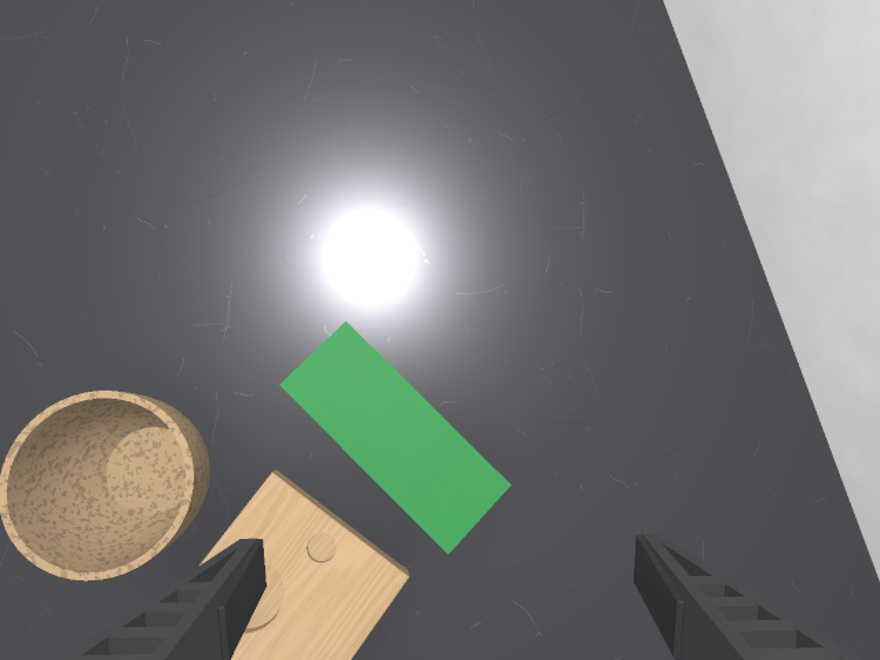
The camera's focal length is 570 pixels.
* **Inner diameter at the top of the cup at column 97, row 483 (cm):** 7.4
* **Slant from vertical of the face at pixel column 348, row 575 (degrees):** 90
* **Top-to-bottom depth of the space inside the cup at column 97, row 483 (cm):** 5.9
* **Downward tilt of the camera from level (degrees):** 80
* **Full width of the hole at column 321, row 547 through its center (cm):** 1.5
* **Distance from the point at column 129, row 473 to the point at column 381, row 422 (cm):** 14.7
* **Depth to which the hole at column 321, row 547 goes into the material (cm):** 0.4
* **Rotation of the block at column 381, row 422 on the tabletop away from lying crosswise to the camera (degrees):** 44
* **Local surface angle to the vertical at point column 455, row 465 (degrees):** 90
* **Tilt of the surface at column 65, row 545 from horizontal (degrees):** 85
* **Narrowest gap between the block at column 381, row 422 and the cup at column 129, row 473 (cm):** 4.6
